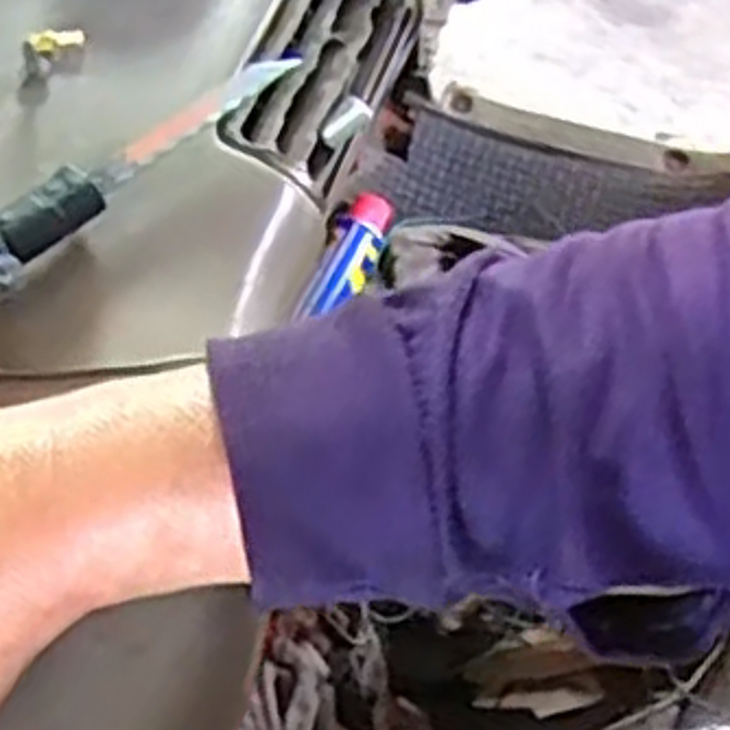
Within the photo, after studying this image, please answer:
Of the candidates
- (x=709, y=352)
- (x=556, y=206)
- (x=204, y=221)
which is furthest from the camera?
(x=556, y=206)

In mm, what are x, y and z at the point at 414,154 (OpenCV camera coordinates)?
(41, -179, 1073)

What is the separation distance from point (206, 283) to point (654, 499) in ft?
0.523

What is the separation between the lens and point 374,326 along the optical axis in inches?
12.34

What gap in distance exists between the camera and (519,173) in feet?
3.559

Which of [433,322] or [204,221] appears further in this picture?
[204,221]

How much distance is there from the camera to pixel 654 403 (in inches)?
11.56

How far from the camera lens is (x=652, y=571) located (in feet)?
0.991

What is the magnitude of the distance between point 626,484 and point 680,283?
0.163 feet

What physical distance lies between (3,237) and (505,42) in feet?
5.023

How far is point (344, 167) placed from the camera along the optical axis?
0.433 meters

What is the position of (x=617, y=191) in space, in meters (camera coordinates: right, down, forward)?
(0.215, -0.149, 1.086)

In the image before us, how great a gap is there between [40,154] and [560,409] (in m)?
0.197

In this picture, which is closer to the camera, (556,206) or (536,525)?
(536,525)

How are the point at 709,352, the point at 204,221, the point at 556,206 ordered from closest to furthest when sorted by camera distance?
the point at 709,352 < the point at 204,221 < the point at 556,206

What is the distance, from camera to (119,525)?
29.3 cm

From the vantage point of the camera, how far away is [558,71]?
71.73 inches

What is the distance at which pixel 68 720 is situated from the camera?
324mm

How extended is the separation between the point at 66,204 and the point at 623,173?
0.798 meters

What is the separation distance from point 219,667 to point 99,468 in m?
0.077

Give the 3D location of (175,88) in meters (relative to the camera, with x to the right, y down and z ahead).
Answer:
(-0.061, -0.090, 0.409)

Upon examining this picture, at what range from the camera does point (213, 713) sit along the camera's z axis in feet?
1.130
